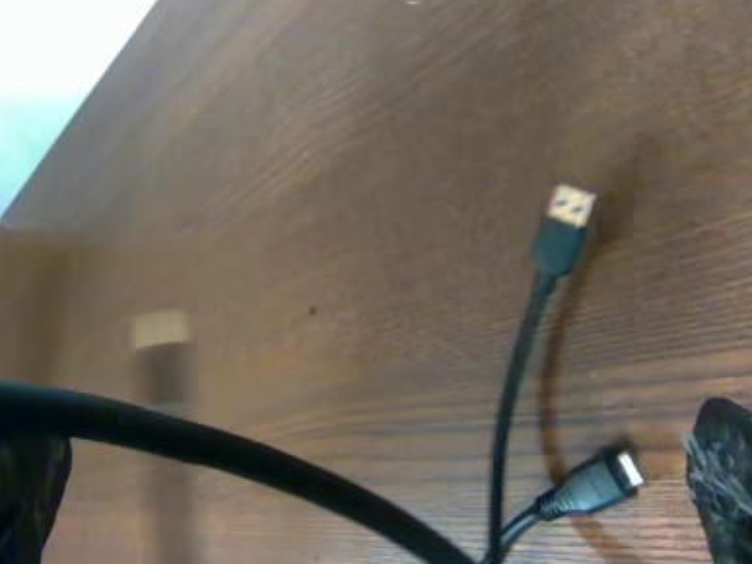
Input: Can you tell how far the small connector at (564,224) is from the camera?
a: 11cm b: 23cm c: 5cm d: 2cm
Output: b
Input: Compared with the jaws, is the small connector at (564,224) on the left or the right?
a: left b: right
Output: b
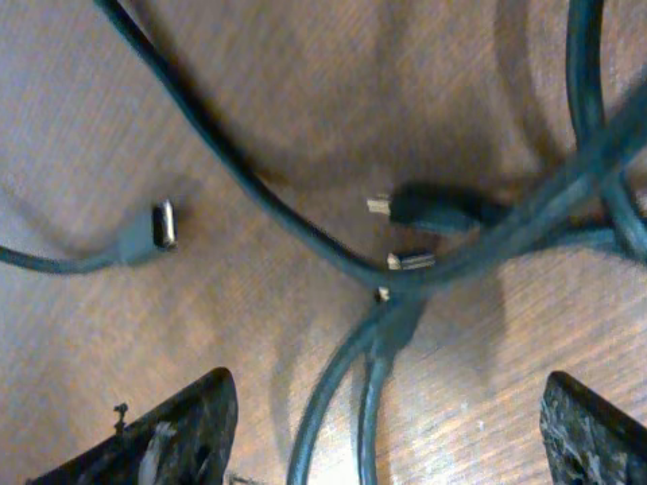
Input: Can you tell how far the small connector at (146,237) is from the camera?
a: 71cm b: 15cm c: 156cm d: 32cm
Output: b
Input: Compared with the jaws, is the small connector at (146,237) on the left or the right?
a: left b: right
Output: a
